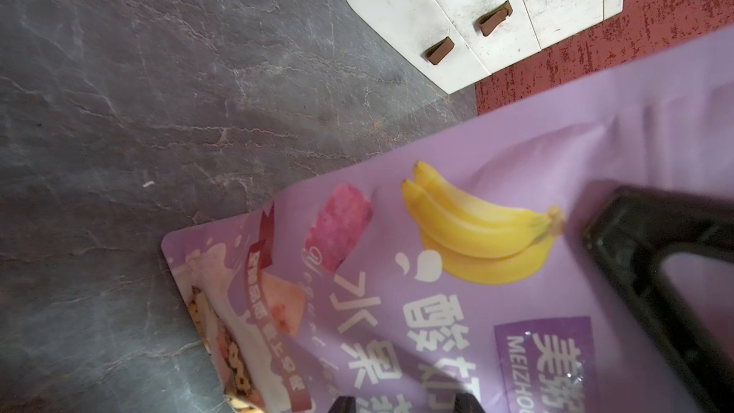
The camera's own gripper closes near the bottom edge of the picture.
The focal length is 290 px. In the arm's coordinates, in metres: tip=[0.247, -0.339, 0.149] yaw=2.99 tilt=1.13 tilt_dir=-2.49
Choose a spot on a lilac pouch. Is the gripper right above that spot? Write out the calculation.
Lilac pouch: at (412, 284)
Going straight down, the gripper lands at: (405, 408)
Gap right in the image ≈ -0.015 m (measured parallel to the ground, though from here the point appears right of the landing spot)
Gap up in the image ≈ 0.037 m
Image right, in the arm's axes = (cos(yaw), sin(yaw)) = (cos(2.99), sin(2.99)) = (-0.989, 0.151)
Image up, in the arm's axes = (-sin(yaw), cos(yaw)) = (-0.151, -0.989)
Move = gap right × image right + gap up × image up = -0.015 × (-0.989, 0.151) + 0.037 × (-0.151, -0.989) = (0.009, -0.039) m
Target = tip + move = (0.247, -0.339) + (0.009, -0.039) = (0.256, -0.378) m
Distance to move = √(0.009² + (-0.039)²) = 0.040 m
Lined up (within 0.02 m)? 0.040 ≥ 0.02, so no
